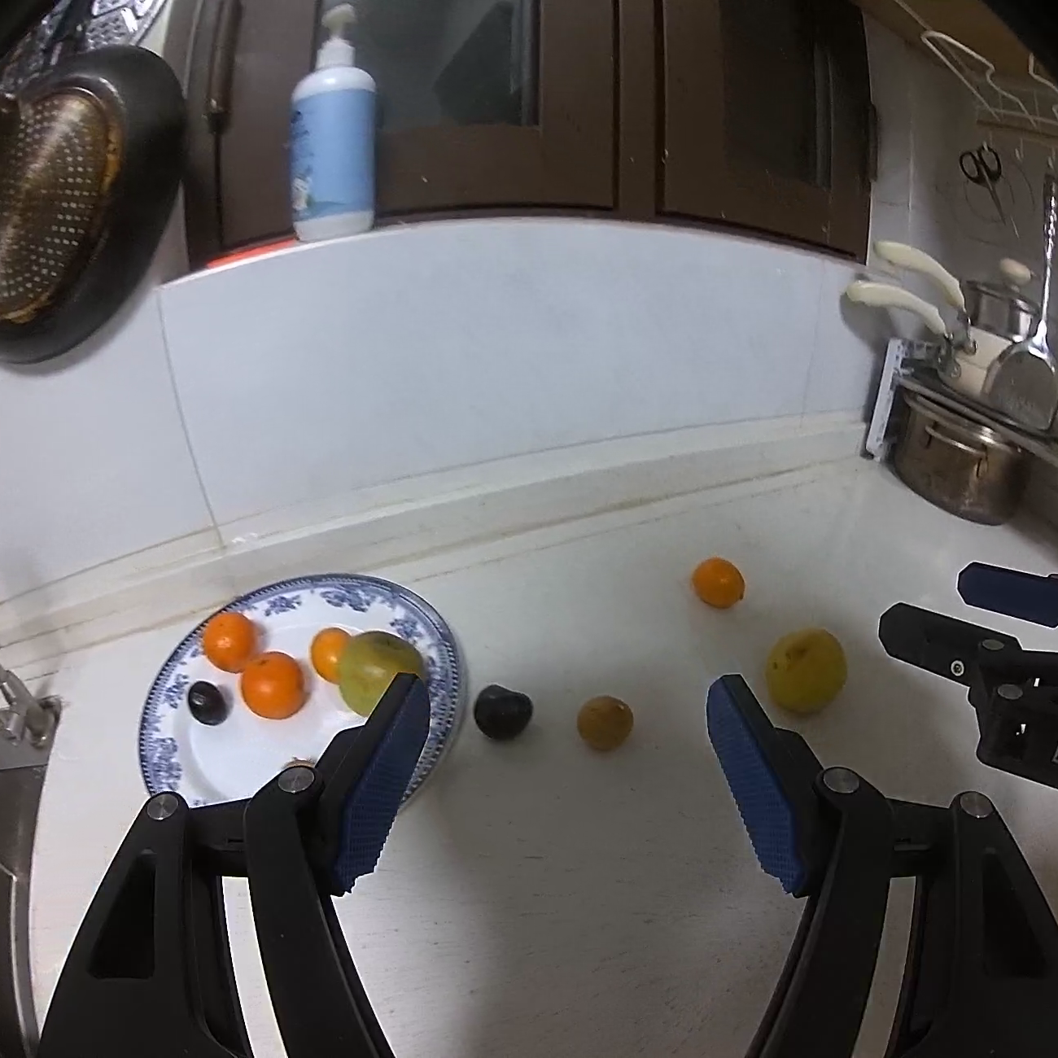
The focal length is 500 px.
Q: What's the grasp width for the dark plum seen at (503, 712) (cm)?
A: roughly 3.0 centimeters
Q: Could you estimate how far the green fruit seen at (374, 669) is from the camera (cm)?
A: Looks like 23.6 centimeters.
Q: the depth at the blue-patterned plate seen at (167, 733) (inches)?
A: About 8.6 inches from the camera.
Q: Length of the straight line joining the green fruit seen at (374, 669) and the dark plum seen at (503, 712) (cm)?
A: Somewhere around 6.9 centimeters.
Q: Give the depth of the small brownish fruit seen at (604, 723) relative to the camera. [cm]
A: The depth is 24.0 centimeters.
